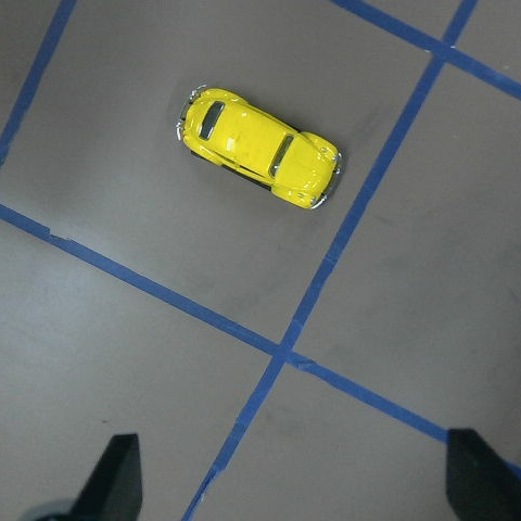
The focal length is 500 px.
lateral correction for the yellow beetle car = left by 0.032 m
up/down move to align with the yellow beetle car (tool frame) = up by 0.122 m
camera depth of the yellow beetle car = 0.322 m
